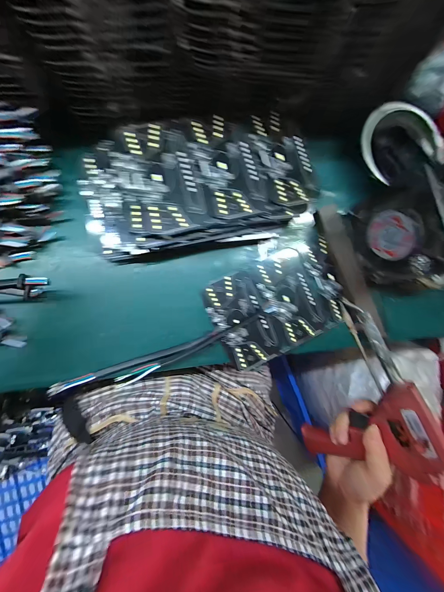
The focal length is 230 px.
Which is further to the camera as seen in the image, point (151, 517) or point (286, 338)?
point (286, 338)

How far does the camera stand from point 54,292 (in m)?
0.290

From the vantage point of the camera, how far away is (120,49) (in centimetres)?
22.2

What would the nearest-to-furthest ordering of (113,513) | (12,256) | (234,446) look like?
(113,513) → (234,446) → (12,256)

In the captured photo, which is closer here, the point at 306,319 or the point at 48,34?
the point at 48,34

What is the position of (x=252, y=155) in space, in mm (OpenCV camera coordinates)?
(38, -176, 283)

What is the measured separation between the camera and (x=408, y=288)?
34.9 centimetres

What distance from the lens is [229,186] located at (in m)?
0.274

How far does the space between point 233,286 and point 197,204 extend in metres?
0.115

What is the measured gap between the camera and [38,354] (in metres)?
0.277

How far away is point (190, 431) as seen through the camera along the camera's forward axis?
0.760ft

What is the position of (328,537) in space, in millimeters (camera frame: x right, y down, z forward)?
(95, 214, 200)

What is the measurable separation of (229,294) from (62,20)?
0.998ft

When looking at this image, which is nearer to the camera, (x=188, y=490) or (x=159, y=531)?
(x=159, y=531)

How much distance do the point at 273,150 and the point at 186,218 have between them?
149 mm

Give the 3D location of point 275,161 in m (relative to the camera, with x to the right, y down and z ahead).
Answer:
(0.069, -0.172, 0.289)

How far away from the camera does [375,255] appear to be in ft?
1.016

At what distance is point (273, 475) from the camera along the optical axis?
22.4 centimetres

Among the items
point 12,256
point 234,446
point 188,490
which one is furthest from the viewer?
point 12,256

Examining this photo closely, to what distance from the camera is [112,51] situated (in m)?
0.222

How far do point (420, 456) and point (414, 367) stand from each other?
23.41 inches

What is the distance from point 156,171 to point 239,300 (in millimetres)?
189

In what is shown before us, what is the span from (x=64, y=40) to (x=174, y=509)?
16.15 inches
